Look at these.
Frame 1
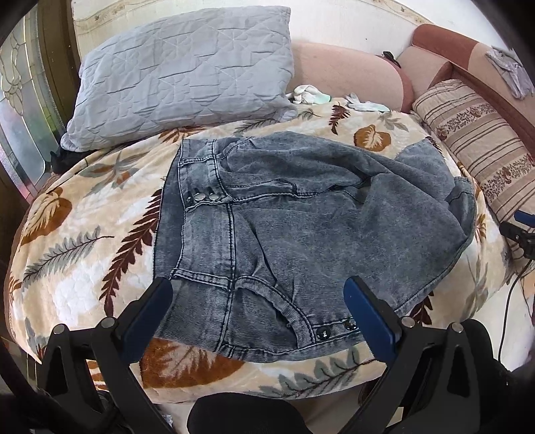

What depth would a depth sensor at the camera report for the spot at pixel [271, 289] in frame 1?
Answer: 188 millimetres
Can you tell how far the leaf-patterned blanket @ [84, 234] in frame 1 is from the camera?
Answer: 245 millimetres
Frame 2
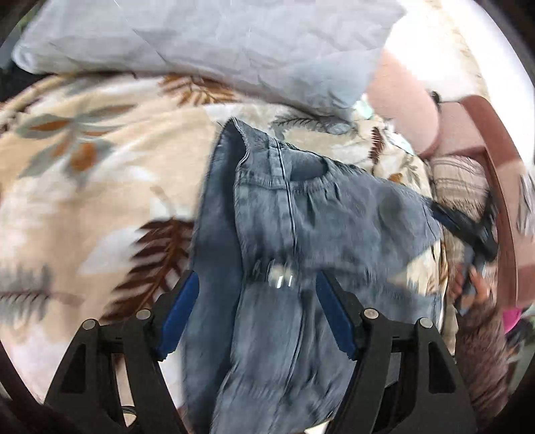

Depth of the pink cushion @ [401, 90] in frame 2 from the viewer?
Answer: 410 millimetres
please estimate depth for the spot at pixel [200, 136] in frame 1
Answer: 402 millimetres
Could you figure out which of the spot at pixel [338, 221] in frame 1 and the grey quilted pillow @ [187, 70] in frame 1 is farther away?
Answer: the grey quilted pillow @ [187, 70] in frame 1
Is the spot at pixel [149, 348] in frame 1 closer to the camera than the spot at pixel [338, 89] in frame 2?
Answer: yes
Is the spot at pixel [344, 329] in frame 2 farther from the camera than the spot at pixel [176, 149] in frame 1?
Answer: no
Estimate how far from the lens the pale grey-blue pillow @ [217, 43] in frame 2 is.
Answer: 167 millimetres
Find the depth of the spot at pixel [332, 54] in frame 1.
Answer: 515 millimetres
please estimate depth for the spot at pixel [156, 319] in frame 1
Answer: 83 millimetres
